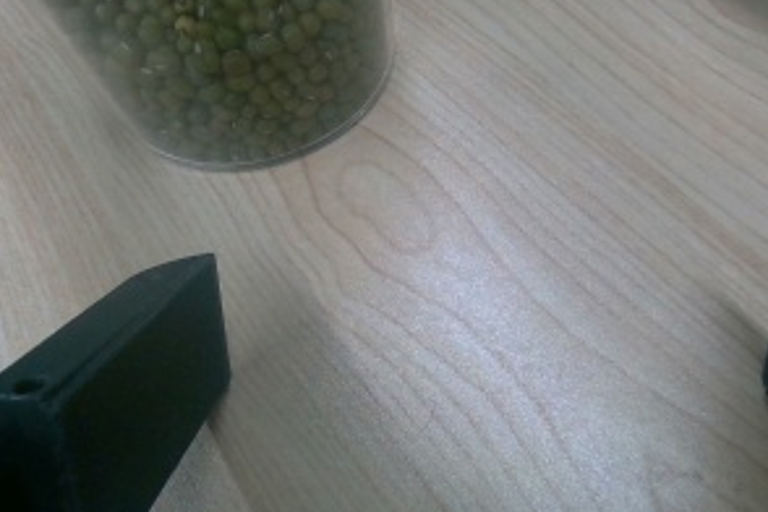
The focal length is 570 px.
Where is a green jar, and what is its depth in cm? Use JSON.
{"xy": [223, 16], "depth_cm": 7.3}
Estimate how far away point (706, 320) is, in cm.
8.2
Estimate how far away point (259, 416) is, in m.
0.077
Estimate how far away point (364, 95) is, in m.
0.097
